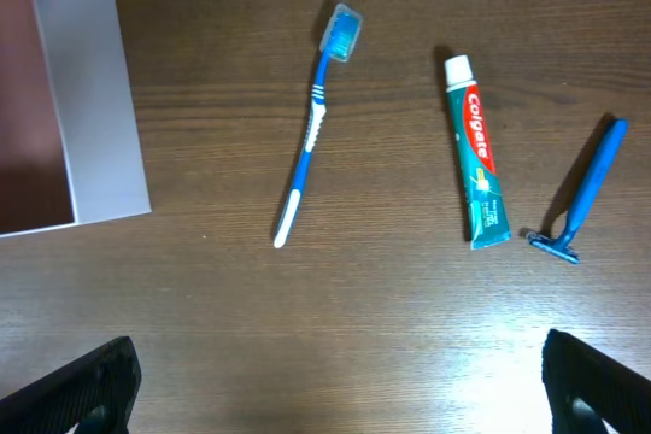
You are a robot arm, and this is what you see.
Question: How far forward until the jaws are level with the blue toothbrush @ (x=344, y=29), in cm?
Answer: approx. 25.5 cm

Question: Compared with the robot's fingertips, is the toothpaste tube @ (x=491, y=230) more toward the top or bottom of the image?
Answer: top

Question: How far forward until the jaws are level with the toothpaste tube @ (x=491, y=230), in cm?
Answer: approx. 20.3 cm

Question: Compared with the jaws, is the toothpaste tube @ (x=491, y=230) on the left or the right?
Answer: right

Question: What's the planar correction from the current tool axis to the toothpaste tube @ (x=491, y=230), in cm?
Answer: right 12.8 cm; down 6.7 cm

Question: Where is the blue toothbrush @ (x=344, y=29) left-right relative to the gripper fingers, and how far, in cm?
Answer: right 1.2 cm

